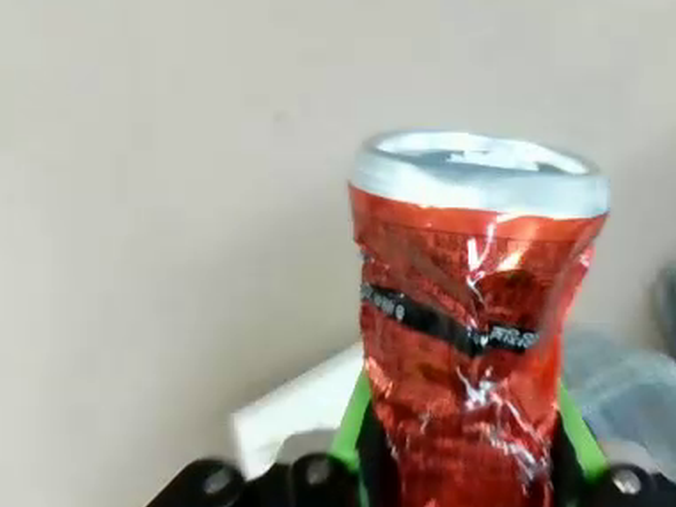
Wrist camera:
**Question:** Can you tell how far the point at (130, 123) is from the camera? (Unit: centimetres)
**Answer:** Roughly 33.6 centimetres.

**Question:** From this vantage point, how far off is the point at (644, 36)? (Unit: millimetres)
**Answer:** Around 338 millimetres.

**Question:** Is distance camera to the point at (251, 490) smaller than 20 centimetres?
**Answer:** yes

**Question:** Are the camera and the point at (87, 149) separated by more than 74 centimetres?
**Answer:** no

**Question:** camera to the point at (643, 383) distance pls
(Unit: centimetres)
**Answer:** Looks like 25.9 centimetres.

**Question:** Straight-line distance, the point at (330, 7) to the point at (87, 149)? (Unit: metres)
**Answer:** About 0.154 metres.

